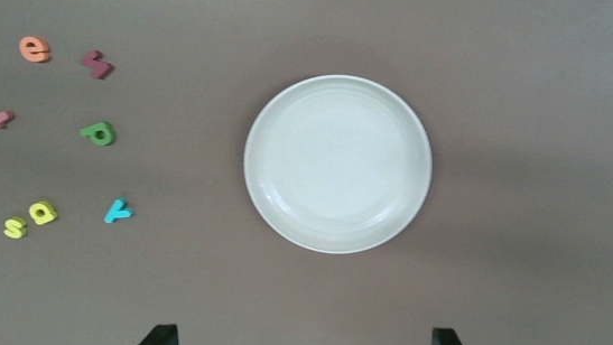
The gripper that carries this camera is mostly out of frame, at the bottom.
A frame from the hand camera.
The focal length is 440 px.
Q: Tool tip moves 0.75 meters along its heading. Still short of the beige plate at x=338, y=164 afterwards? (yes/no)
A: no
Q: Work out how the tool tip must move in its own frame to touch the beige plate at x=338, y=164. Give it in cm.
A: It's 1.5 centimeters right, 4.0 centimeters up and 32.5 centimeters forward.
